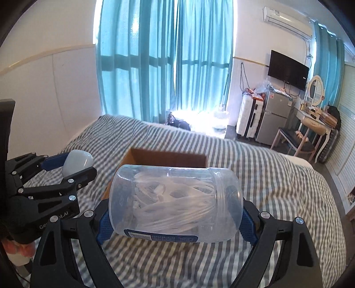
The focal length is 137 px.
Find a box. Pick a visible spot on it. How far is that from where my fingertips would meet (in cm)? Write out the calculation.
Where the fingertips would meet: at (178, 186), depth ≈ 12.9 cm
Box: at (163, 158), depth ≈ 37.6 cm
Forward = object depth - fingertip depth = 37.6 - 12.9 = 24.7 cm
Right of the fingertips ≈ -3.9 cm
Down from the fingertips ≈ -0.9 cm
Total distance = sqrt(forward^2 + right^2 + down^2) = sqrt(24.7^2 + (-3.9)^2 + (-0.9)^2) = 25.0 cm
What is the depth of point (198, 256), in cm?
22.9
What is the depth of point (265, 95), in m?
1.515
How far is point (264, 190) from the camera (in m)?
0.300
